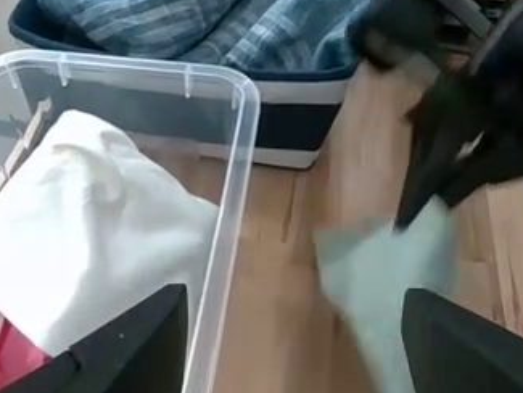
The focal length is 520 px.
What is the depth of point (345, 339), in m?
0.392
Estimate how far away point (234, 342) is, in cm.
38.8
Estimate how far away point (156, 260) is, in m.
0.280
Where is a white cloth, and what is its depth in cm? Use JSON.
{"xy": [90, 232], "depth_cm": 26.0}
